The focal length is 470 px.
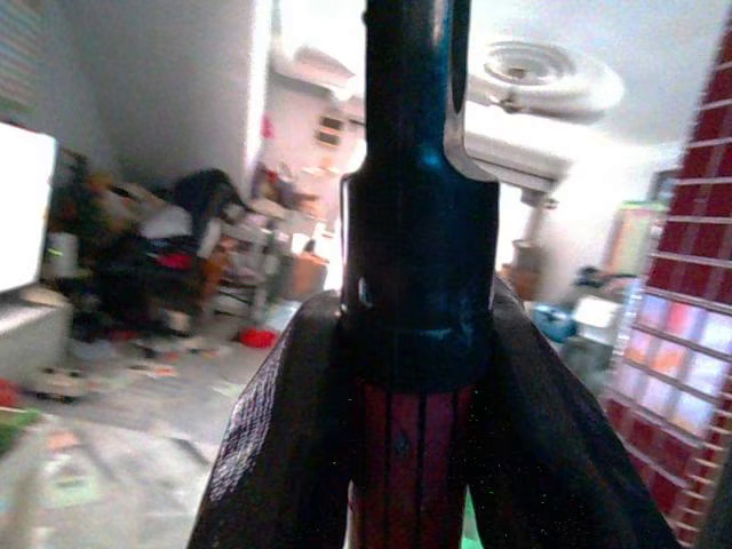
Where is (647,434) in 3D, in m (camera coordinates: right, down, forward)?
(0.349, 0.201, 0.586)

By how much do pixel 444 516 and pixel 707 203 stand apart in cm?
65.0

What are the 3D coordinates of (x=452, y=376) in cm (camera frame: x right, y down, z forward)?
(1.2, 1.4, 6.5)

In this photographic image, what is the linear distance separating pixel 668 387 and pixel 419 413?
629mm

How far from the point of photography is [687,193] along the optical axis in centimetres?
59.6

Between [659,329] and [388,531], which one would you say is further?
[659,329]

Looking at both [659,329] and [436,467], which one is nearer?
[436,467]

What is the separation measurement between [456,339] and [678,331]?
2.054ft

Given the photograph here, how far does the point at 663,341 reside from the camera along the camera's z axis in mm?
587

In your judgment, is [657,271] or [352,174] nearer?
[352,174]

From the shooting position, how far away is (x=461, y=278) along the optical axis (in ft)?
0.204

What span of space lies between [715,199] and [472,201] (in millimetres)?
649

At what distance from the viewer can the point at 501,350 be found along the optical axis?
67 mm

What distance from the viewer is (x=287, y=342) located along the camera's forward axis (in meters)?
0.070

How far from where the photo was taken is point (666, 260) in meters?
0.604

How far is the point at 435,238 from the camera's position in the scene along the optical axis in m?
0.061

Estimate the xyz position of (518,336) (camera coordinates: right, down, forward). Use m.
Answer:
(0.022, 0.009, 0.068)

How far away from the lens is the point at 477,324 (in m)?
0.065

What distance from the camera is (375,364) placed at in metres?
0.066

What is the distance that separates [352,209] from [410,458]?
3.7 centimetres

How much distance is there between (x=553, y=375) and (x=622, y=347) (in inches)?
26.67
